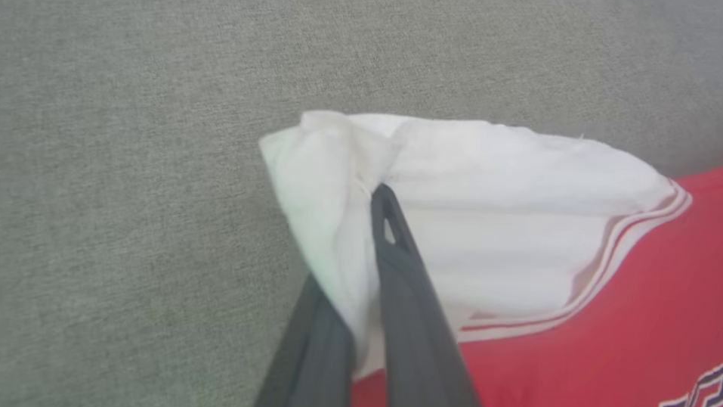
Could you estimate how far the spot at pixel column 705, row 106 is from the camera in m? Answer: 0.266
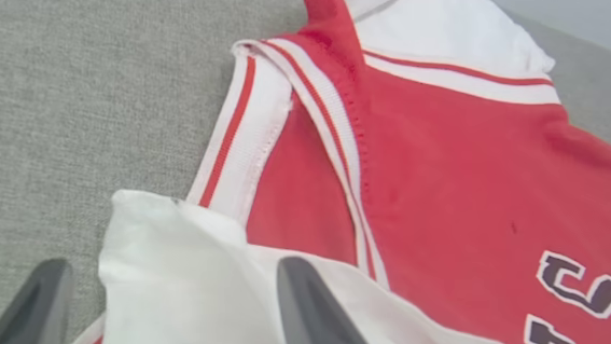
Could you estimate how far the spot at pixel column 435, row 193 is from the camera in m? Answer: 0.240
